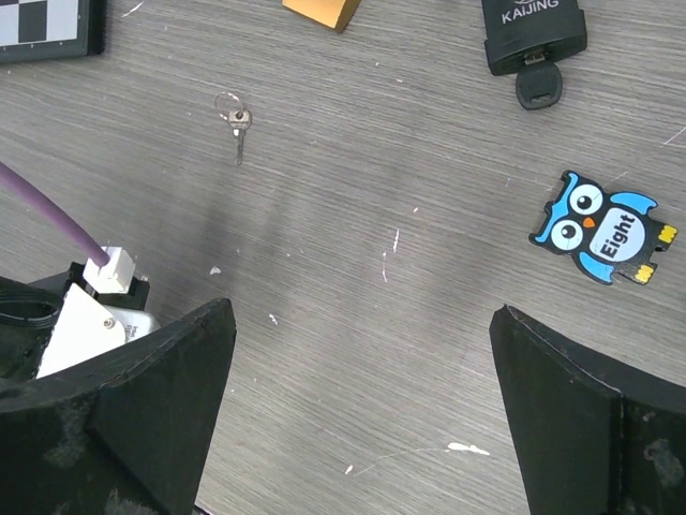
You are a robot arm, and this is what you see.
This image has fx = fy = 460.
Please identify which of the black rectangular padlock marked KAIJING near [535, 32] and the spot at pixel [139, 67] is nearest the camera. The black rectangular padlock marked KAIJING near [535, 32]
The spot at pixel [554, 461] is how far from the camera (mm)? 96mm
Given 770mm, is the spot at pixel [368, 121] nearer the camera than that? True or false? True
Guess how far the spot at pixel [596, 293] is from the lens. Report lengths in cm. 27.6cm
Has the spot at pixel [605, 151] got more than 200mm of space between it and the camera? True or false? True
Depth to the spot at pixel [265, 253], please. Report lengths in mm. 365mm
